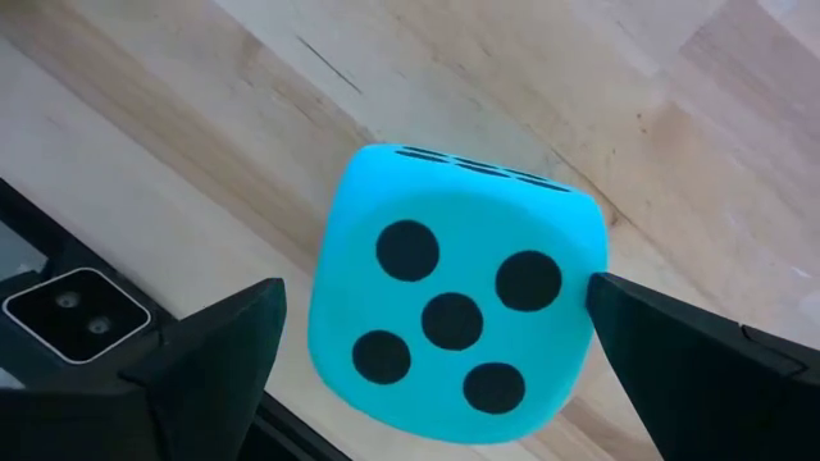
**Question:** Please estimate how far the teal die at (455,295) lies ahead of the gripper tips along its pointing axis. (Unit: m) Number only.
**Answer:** 0.006

